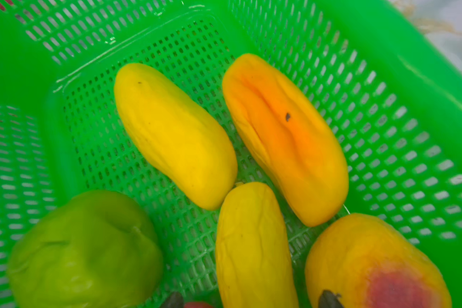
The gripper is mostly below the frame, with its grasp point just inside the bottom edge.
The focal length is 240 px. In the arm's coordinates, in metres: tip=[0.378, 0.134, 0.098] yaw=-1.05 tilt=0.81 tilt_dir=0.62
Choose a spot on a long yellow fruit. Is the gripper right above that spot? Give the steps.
Long yellow fruit: pixel (253, 256)
Where the gripper would land: (252, 291)
Error right in the image ~ 0.001 m
Error up in the image ~ 0.016 m
Image right, in the arm's axes = (cos(yaw), sin(yaw)) = (cos(-1.05), sin(-1.05)) = (0.498, -0.867)
Image up, in the arm's axes = (-sin(yaw), cos(yaw)) = (0.867, 0.498)
Move = error right * image right + error up * image up = 0.001 * (0.498, -0.867) + 0.016 * (0.867, 0.498) = (0.014, 0.007) m
Target = tip + move = (0.378, 0.134) + (0.014, 0.007) = (0.392, 0.141) m
Length of the move = sqrt(0.014**2 + 0.007**2) = 0.016 m
Lined up (within 0.02 m)? 0.016 < 0.02, so yes
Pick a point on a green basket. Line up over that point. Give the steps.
Green basket: pixel (441, 90)
Where the gripper would land: (252, 291)
Error right in the image ~ 0.083 m
Error up in the image ~ 0.077 m
Image right, in the arm's axes = (cos(yaw), sin(yaw)) = (cos(-1.05), sin(-1.05)) = (0.498, -0.867)
Image up, in the arm's axes = (-sin(yaw), cos(yaw)) = (0.867, 0.498)
Move = error right * image right + error up * image up = 0.083 * (0.498, -0.867) + 0.077 * (0.867, 0.498) = (0.108, -0.034) m
Target = tip + move = (0.378, 0.134) + (0.108, -0.034) = (0.486, 0.100) m
Length of the move = sqrt(0.108**2 + (-0.034)**2) = 0.113 m
Lined up already (within 0.02 m)? 0.113 >= 0.02, so no
